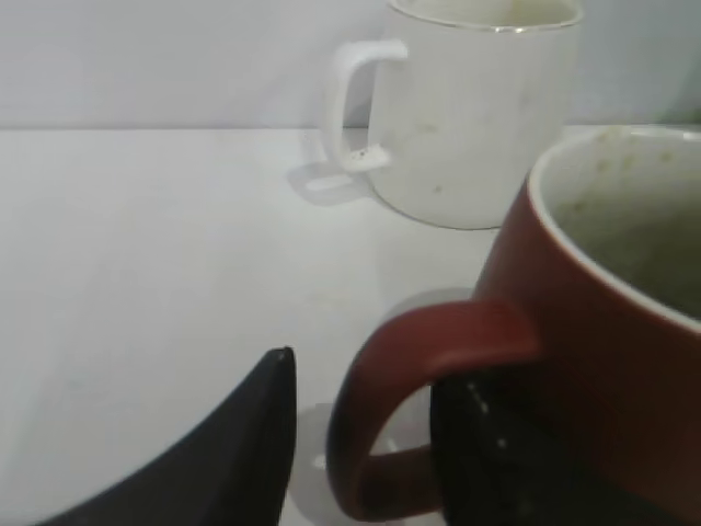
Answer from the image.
I need to know whether the red cup at column 612, row 362 is less than 30mm from the hand's fingertips.
No
